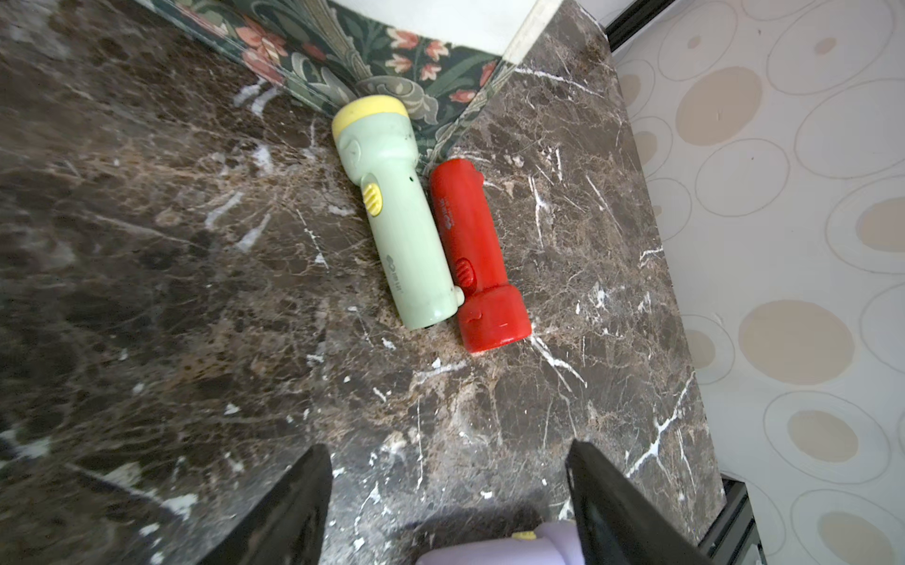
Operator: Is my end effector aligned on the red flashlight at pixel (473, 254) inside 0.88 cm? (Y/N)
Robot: N
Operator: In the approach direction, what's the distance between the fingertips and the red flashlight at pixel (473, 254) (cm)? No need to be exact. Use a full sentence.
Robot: For the fingertips to be even with the red flashlight at pixel (473, 254), the arm must advance 13 cm.
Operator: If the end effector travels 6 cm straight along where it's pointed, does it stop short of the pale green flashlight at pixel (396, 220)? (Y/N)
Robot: Y
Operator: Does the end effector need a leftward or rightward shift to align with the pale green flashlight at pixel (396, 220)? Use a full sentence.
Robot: Relative to the gripper, the pale green flashlight at pixel (396, 220) is on the left.
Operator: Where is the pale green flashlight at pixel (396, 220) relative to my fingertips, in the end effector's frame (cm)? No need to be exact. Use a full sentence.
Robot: Using the gripper's own axes, the move from the fingertips to the pale green flashlight at pixel (396, 220) is 3 cm left, 4 cm up and 11 cm forward.
